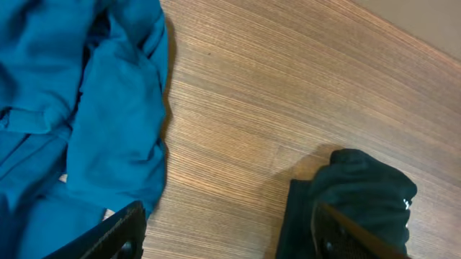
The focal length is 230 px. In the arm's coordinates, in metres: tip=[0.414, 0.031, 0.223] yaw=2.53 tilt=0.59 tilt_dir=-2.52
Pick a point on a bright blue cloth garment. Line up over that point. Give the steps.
Bright blue cloth garment: pixel (83, 47)
Going straight down, the gripper lands at: (193, 169)
Error right in the picture: about -0.124 m
Error up in the picture: about 0.134 m
Picture right, in the arm's axes = (cos(yaw), sin(yaw)) = (cos(2.53), sin(2.53)) = (-0.819, 0.574)
Picture up, in the arm's axes = (-sin(yaw), cos(yaw)) = (-0.574, -0.819)
Move = error right * picture right + error up * picture up = -0.124 * (-0.819, 0.574) + 0.134 * (-0.574, -0.819) = (0.025, -0.181) m
Goal = tip + move = (0.414, 0.031) + (0.025, -0.181) = (0.439, -0.150) m
Length of the move = sqrt(0.025^2 + (-0.181)^2) = 0.183 m
Already lined up (within 0.02 m)? 0.183 >= 0.02, so no
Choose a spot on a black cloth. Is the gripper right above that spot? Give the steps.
Black cloth: pixel (362, 186)
Going straight down, the gripper lands at: (193, 169)
Error right in the picture: about 0.232 m
Error up in the picture: about -0.023 m
Picture right, in the arm's axes = (cos(yaw), sin(yaw)) = (cos(2.53), sin(2.53)) = (-0.819, 0.574)
Picture up, in the arm's axes = (-sin(yaw), cos(yaw)) = (-0.574, -0.819)
Move = error right * picture right + error up * picture up = 0.232 * (-0.819, 0.574) + (-0.023) * (-0.574, -0.819) = (-0.177, 0.152) m
Goal = tip + move = (0.414, 0.031) + (-0.177, 0.152) = (0.237, 0.183) m
Length of the move = sqrt((-0.177)^2 + 0.152^2) = 0.233 m
Lined up (within 0.02 m)? 0.233 >= 0.02, so no
